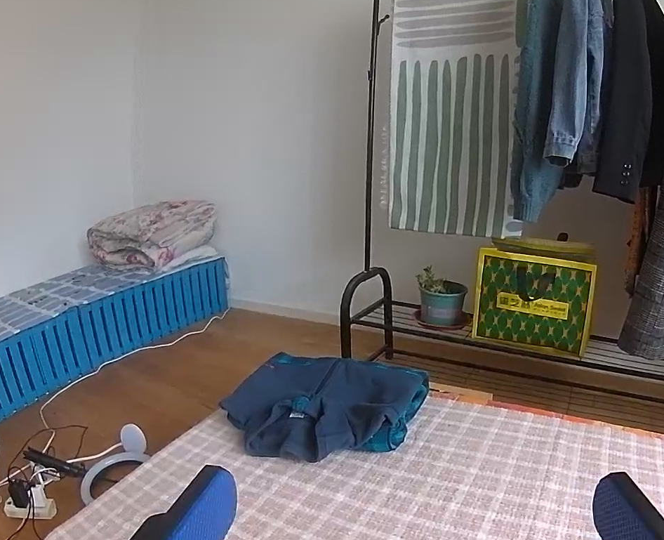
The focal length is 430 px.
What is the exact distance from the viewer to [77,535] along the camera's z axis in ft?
1.441

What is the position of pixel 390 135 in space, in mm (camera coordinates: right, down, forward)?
(169, -427, 1299)

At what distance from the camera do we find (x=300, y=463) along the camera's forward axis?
0.595 meters

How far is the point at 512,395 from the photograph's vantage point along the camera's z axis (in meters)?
1.257

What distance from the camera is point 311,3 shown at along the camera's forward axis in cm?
177.8

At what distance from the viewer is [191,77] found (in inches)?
88.44

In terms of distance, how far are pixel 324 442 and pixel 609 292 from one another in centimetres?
110.5

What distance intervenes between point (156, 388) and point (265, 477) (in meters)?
1.094

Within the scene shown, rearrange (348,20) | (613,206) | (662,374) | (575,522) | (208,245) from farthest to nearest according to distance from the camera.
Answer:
(208,245), (348,20), (613,206), (662,374), (575,522)

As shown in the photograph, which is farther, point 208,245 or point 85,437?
point 208,245

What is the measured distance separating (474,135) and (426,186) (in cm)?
21.3

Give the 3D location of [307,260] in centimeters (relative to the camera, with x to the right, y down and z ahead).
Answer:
(-11.5, -4.4, 204.2)

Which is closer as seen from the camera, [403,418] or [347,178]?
[403,418]

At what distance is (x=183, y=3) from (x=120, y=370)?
7.042ft

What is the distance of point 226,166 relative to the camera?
7.248 ft

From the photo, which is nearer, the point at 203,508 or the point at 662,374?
the point at 203,508

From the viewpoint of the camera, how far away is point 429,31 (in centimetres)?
116.6

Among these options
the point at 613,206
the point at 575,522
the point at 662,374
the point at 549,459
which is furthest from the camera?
the point at 613,206

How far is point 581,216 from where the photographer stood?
3.885 feet

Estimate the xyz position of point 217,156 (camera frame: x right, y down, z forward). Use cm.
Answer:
(-63.3, -62.4, 223.1)

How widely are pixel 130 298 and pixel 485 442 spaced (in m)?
1.676

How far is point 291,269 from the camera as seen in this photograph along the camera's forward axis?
210.4 cm

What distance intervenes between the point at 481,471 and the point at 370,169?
106.0cm
